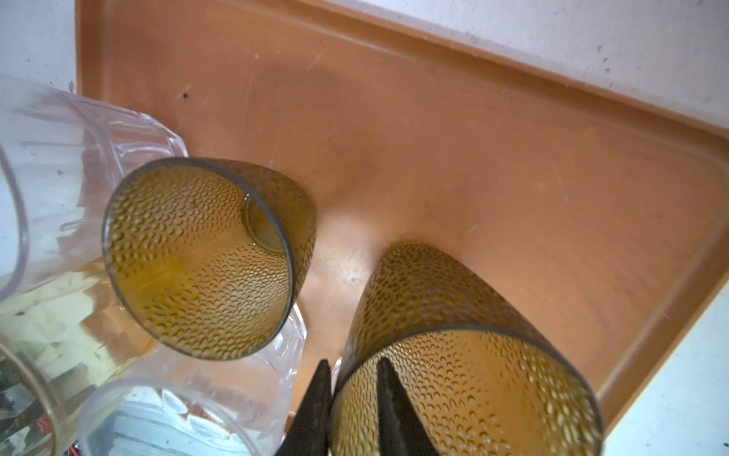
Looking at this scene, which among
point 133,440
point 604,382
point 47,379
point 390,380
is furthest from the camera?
point 604,382

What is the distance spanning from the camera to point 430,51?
133 millimetres

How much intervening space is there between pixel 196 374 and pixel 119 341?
7.0cm

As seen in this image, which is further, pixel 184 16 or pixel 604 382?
pixel 604 382

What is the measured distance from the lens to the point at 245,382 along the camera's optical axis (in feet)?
0.364

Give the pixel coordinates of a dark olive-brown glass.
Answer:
[453,316]

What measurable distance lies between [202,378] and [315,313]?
0.292 ft

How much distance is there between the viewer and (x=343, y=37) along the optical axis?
13.7 cm

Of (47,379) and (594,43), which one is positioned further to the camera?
(594,43)

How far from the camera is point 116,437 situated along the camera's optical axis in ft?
0.398

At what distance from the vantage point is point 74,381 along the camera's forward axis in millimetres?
113

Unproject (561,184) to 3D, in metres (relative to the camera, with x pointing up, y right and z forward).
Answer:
(0.022, 0.118, 0.143)

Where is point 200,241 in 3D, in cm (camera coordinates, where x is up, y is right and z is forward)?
(-0.7, -8.0, 13.6)

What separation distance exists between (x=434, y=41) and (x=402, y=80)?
0.87 inches

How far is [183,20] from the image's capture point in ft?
0.474

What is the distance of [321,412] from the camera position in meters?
0.069

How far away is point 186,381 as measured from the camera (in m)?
0.099

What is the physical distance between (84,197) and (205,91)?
0.085 metres
